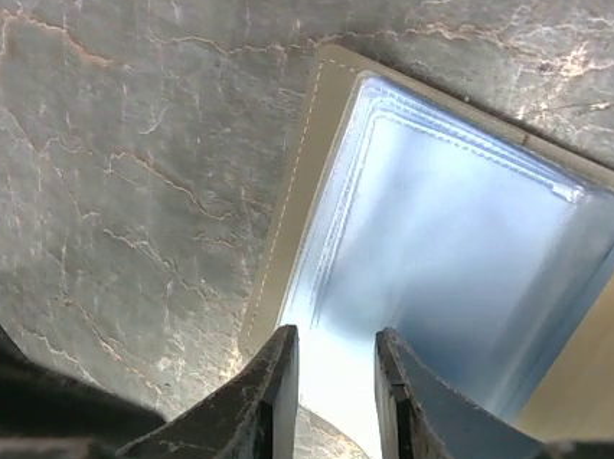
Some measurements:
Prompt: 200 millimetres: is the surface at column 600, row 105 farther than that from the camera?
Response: No.

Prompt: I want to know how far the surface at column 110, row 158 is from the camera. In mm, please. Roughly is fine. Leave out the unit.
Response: 230

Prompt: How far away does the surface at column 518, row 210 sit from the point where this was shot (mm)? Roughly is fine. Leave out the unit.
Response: 120

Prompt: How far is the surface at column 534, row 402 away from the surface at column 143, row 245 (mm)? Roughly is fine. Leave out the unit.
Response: 158

